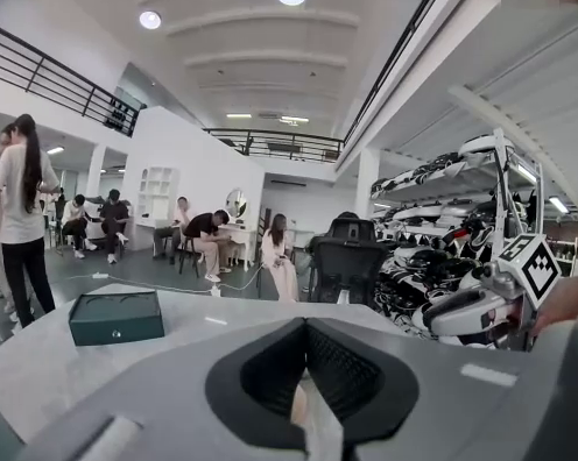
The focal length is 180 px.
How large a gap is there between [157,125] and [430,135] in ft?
19.139

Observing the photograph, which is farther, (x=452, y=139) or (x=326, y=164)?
(x=326, y=164)

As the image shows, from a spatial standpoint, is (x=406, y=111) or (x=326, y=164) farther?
(x=326, y=164)

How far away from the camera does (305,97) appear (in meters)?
4.983

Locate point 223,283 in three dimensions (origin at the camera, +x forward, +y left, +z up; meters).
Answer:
(2.610, 1.026, -0.818)

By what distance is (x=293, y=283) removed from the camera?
2.156m

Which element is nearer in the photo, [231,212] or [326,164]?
[231,212]

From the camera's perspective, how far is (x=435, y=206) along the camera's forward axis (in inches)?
48.15

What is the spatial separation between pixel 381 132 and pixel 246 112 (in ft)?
18.861

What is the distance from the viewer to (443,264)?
1.089 metres

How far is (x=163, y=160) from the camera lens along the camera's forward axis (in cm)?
359.3

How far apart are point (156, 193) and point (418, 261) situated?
498.3cm

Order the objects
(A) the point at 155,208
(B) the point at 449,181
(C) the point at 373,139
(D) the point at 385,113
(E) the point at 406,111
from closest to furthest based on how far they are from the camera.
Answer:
(B) the point at 449,181
(E) the point at 406,111
(D) the point at 385,113
(C) the point at 373,139
(A) the point at 155,208

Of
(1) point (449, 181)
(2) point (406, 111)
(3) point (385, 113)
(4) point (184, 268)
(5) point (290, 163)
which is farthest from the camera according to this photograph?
(5) point (290, 163)

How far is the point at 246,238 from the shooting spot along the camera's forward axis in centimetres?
341.0

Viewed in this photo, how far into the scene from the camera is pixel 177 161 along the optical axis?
11.893 ft

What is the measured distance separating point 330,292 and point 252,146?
534.6 cm

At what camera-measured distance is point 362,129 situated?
260.9 cm

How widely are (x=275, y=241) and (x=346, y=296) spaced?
1.503 m

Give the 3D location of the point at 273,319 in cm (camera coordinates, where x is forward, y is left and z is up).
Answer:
(59.8, 6.0, -32.2)

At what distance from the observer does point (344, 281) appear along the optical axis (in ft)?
4.172

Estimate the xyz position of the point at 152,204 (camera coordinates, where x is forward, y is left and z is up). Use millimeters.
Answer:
(3620, 3236, 614)

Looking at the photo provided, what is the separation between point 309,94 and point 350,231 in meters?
5.838
